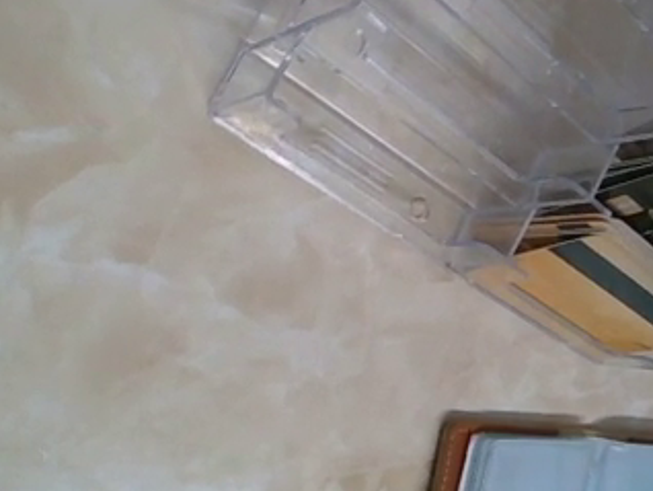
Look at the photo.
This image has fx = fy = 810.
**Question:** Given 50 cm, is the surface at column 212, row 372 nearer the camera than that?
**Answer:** Yes.

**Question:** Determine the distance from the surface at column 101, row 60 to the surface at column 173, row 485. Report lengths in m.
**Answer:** Around 0.122 m.

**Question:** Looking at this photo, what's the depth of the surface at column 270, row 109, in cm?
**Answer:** 23.9 cm or so.

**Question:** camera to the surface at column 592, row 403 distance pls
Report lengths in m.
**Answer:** Roughly 0.332 m from the viewpoint.

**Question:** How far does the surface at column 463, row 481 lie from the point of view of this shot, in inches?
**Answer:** Around 11.4 in.

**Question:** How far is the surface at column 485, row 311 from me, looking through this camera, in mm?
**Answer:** The camera is 294 mm from the surface at column 485, row 311.

